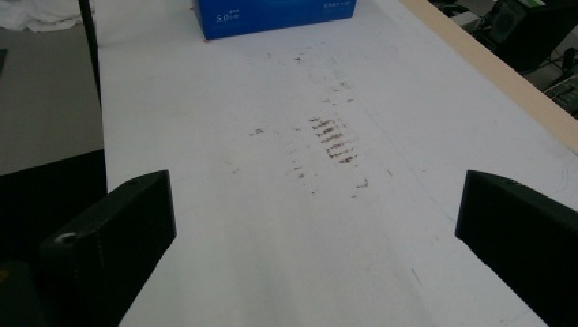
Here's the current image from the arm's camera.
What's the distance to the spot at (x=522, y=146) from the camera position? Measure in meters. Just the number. 0.352
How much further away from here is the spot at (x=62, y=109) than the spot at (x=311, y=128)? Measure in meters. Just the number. 0.846
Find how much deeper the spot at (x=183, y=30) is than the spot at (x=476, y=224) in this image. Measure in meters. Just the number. 0.354
